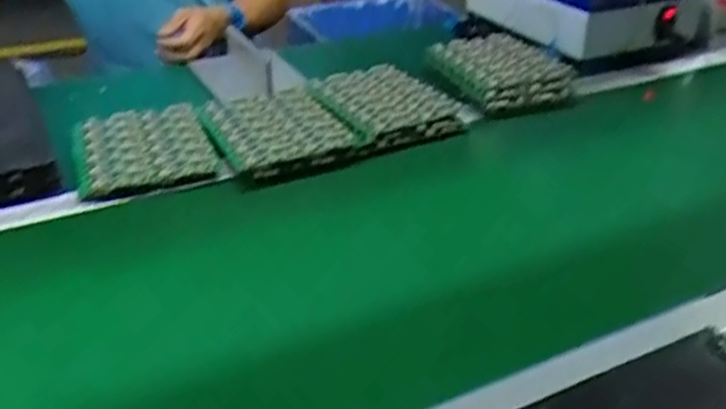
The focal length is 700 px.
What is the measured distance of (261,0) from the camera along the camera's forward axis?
54.30 inches

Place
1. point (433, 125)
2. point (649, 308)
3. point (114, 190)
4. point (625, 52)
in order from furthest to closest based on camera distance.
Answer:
point (649, 308), point (625, 52), point (433, 125), point (114, 190)

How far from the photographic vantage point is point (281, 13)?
1382mm

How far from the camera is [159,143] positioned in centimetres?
86.1

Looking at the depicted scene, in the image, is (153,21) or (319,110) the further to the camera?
(153,21)

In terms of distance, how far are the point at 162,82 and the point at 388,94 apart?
13.81 inches

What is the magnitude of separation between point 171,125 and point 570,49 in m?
0.699

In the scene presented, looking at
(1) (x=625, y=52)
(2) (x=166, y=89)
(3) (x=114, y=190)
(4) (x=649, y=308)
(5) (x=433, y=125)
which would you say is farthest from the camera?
(4) (x=649, y=308)

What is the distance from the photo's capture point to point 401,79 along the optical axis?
3.322ft

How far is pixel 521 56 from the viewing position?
108.1cm

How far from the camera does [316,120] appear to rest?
35.90 inches

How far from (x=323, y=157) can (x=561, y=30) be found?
22.64 inches

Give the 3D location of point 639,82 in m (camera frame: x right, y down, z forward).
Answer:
(0.490, -0.215, 1.248)

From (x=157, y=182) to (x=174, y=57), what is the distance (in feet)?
1.216

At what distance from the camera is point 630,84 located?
1274mm

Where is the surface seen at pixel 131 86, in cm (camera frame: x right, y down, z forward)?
(-35.0, -17.8, 106.3)

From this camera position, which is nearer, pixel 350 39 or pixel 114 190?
pixel 114 190

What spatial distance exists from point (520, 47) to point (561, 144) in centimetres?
38.9

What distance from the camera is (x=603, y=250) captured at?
1.454 m

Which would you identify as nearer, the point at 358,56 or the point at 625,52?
the point at 625,52

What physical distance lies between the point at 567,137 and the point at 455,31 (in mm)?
334

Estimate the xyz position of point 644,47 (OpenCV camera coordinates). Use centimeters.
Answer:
(46.5, -26.0, 116.3)

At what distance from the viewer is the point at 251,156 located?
0.826m
